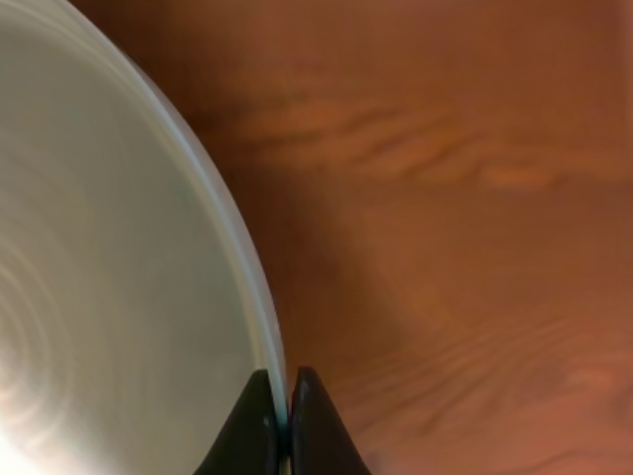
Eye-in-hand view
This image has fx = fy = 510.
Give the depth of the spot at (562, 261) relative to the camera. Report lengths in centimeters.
46.7 centimeters

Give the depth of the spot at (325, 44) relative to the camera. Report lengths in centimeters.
33.0 centimeters

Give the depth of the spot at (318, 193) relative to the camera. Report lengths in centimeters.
31.7 centimeters

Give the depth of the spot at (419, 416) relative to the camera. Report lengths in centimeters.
35.3 centimeters

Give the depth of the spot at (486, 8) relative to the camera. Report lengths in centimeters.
43.6 centimeters

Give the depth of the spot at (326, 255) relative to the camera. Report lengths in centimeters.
31.7 centimeters

